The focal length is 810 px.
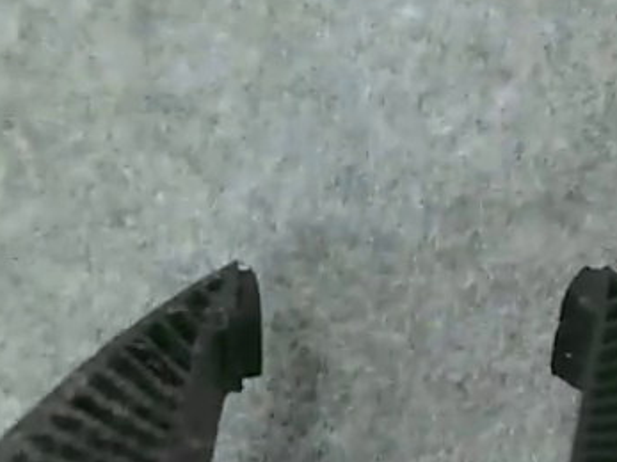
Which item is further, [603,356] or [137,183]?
[137,183]

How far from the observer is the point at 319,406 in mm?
139

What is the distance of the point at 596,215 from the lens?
0.14 meters

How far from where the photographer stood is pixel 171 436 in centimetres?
9.2

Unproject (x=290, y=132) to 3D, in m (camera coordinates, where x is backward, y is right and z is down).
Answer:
(-0.137, -0.003, -0.017)

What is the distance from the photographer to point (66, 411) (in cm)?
9.3

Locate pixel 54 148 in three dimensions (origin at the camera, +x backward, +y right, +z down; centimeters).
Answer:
(-13.2, -4.1, -1.4)

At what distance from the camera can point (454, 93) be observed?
142mm

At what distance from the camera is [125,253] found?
13.4cm

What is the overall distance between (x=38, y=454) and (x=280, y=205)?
2.46 inches

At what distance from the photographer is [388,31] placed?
14.0 cm

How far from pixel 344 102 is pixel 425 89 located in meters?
0.01

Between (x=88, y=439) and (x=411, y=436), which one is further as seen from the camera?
(x=411, y=436)

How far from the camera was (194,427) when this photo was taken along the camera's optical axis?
0.10 meters

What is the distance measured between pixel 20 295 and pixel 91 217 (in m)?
0.02

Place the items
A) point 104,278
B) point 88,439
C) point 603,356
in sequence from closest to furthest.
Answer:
1. point 88,439
2. point 603,356
3. point 104,278

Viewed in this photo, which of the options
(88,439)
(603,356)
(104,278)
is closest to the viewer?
(88,439)

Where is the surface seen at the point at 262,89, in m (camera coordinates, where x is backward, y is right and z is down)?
(-0.137, -0.008, -0.024)

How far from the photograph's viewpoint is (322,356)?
13.9 cm

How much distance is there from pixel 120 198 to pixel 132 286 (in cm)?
1.5

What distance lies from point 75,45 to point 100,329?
4.7cm

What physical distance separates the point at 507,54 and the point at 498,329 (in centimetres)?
4.9

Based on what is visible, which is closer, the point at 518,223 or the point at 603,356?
the point at 603,356
